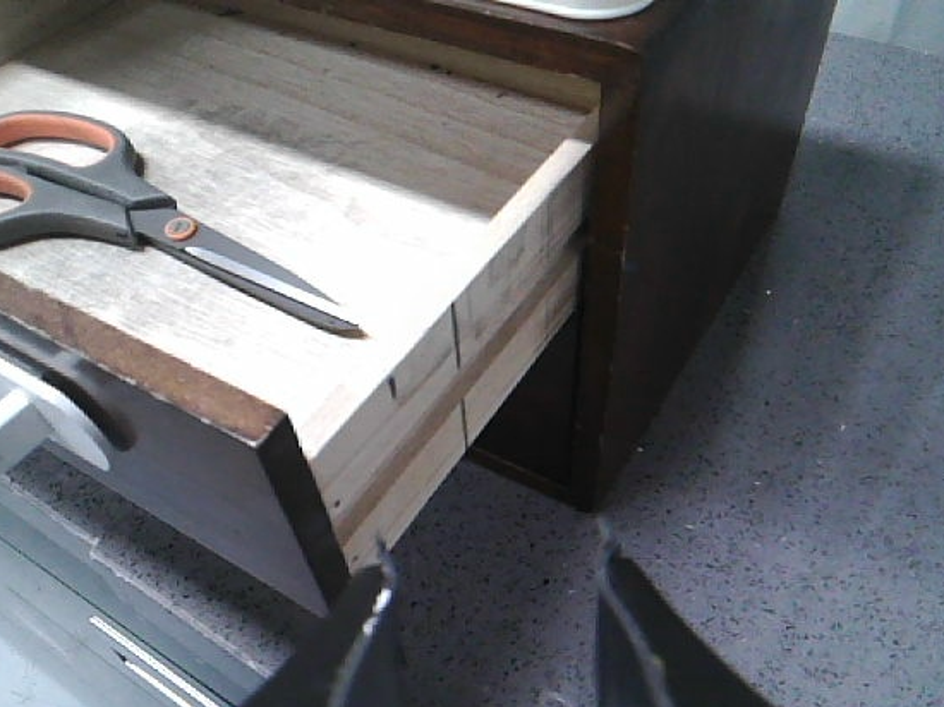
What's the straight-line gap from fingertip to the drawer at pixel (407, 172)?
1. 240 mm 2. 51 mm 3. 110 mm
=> 1.
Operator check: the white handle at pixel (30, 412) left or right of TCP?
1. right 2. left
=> 2.
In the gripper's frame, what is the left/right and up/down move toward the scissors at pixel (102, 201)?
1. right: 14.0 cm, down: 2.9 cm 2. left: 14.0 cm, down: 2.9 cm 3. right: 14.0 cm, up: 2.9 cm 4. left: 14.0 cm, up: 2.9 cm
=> 4.
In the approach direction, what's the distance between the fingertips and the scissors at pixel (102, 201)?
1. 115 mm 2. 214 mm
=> 2.
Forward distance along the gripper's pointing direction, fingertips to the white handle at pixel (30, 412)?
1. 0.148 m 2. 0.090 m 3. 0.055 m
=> 2.
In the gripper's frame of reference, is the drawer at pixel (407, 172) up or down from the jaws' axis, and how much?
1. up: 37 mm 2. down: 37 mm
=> 1.
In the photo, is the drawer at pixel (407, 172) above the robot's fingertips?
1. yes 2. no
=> 1.
